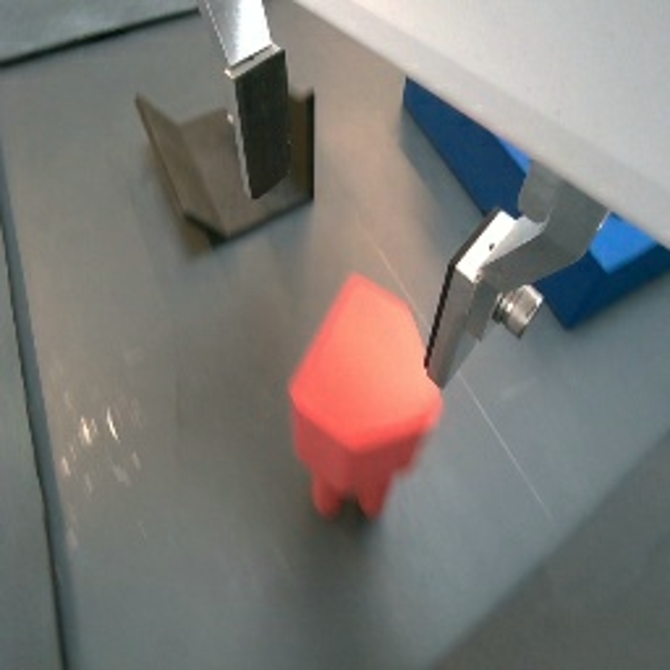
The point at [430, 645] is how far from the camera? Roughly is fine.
approximately 21 cm

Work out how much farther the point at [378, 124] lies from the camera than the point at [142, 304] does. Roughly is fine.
approximately 10 cm

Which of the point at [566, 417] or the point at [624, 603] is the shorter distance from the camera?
the point at [624, 603]

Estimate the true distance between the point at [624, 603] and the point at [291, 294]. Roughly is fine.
approximately 23 cm

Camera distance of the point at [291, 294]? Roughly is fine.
approximately 30 cm

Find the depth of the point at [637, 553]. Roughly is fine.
approximately 20 cm

